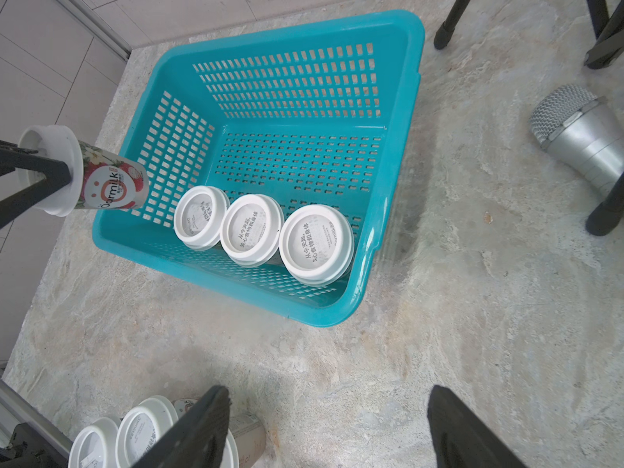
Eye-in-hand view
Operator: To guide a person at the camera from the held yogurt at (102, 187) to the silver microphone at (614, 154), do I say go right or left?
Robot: right
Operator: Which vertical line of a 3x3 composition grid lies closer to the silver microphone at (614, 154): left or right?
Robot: right
